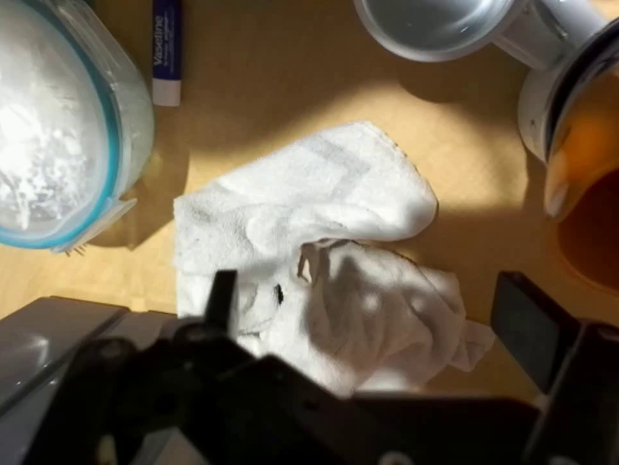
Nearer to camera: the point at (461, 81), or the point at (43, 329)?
the point at (461, 81)
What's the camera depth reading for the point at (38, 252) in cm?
40.8 centimetres
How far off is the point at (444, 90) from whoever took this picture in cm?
30.1 centimetres
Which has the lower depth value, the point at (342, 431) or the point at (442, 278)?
the point at (342, 431)
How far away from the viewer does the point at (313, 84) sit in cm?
31.3 centimetres
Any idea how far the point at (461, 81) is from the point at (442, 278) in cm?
12.8 centimetres
